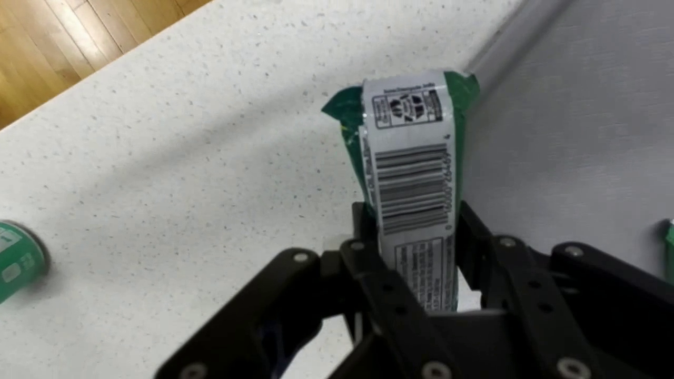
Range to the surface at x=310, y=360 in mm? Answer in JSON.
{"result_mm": 335}

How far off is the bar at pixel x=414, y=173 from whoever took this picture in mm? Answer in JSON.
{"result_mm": 136}

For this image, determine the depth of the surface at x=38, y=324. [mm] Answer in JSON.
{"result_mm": 361}

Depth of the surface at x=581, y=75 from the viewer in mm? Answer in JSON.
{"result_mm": 207}

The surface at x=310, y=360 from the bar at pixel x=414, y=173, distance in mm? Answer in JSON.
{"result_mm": 259}

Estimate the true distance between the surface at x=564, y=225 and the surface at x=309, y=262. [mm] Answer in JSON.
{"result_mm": 200}

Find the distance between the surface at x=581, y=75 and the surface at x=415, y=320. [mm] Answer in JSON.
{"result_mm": 189}

